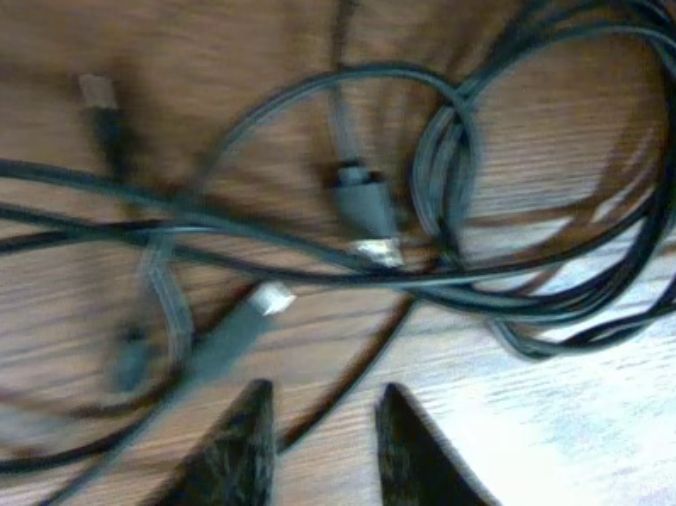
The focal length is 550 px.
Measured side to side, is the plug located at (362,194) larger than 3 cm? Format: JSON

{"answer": false}

